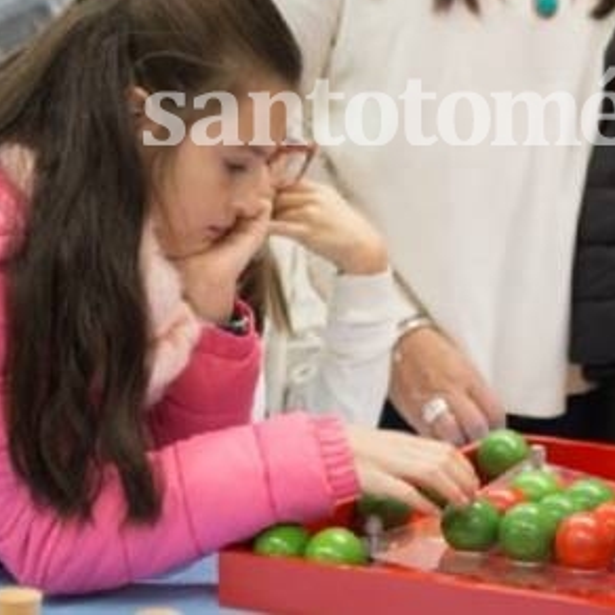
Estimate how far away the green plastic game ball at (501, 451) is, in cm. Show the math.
Edges: (478, 473), (528, 441)
Physical size ≈ 4.4 cm
Size in pixels = √((528 - 478)² + (473 - 441)²) = 59 px
Focal length ≈ 3280 px
Distance from the camera = focal length × physical size / size in pixels = 3280 × 4.4 / 59 = 244.6 cm
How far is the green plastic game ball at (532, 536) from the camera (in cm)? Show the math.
Edges: (497, 532), (555, 532)
Physical size ≈ 4.0 cm
Size in pixels = 555 - 497 = 58 px
Distance from the camera = focal length × physical size / size in pixels = 3280 × 4.0 / 58 = 226.2 cm
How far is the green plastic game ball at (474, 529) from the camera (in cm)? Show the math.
Edges: (440, 525), (499, 525)
Physical size ≈ 4.2 cm
Size in pixels = 499 - 440 = 59 px
Distance from the camera = focal length × physical size / size in pixels = 3280 × 4.2 / 59 = 233.5 cm
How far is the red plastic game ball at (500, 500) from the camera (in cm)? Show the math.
Edges: (483, 487), (517, 505)
Physical size ≈ 2.7 cm
Size in pixels = √((517 - 483)² + (505 - 487)²) = 38 px
Distance from the camera = focal length × physical size / size in pixels = 3280 × 2.7 / 38 = 233.1 cm
